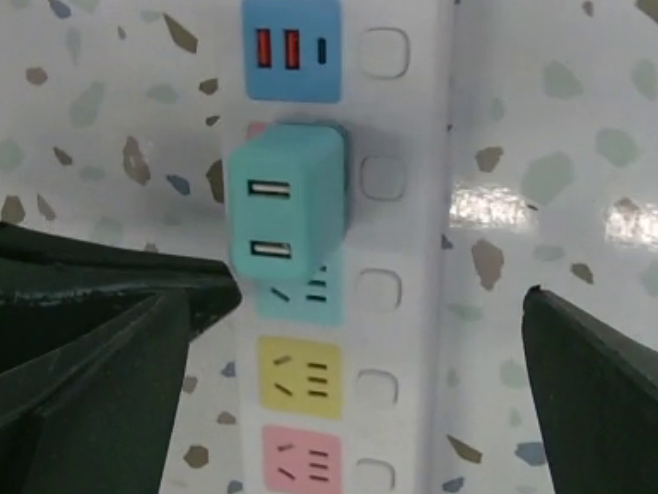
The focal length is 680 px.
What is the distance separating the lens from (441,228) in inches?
9.42

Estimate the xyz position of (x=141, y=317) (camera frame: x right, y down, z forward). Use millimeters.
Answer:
(-35, 13, 127)

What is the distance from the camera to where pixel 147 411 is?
124mm

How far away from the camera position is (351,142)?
0.739 ft

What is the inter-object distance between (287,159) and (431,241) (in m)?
0.073

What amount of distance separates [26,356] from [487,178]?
16.3 centimetres

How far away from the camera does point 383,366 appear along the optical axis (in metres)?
0.255

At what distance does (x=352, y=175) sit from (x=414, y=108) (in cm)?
3.1

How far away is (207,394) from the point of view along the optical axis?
1.059 ft

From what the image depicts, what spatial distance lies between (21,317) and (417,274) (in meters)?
0.126

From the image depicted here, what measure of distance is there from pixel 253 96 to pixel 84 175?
10.8cm

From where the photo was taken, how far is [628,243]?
24.1 centimetres

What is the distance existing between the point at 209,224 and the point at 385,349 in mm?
94

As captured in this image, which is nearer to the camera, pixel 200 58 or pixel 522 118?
pixel 522 118

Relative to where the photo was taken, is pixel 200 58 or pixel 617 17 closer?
pixel 617 17

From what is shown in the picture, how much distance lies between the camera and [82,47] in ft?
0.902

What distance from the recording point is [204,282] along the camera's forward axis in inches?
8.81

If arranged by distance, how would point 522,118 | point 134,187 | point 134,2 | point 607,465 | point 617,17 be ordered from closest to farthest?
1. point 607,465
2. point 617,17
3. point 522,118
4. point 134,2
5. point 134,187

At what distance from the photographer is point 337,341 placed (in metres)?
0.256

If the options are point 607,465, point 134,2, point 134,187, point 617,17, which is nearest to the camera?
point 607,465

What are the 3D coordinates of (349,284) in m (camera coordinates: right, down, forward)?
(0.008, 0.014, 0.246)

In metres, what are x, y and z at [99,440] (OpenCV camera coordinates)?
(-0.034, 0.029, 0.102)

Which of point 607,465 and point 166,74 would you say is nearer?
point 607,465
